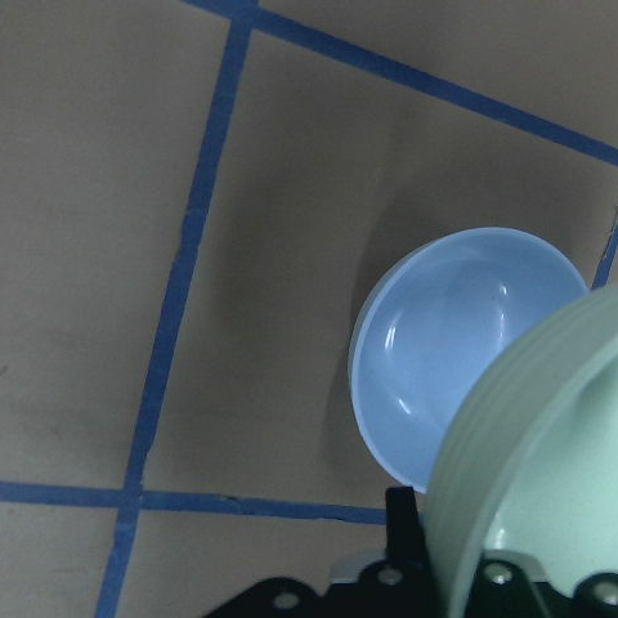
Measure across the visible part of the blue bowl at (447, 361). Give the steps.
Actual span ≈ 12.0 cm
Edges: (362, 436), (526, 233)
Span in the image = √((526 − 362)² + (436 − 233)²) = 261 px
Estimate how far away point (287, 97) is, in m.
0.29
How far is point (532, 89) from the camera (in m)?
0.33
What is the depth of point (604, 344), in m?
0.11
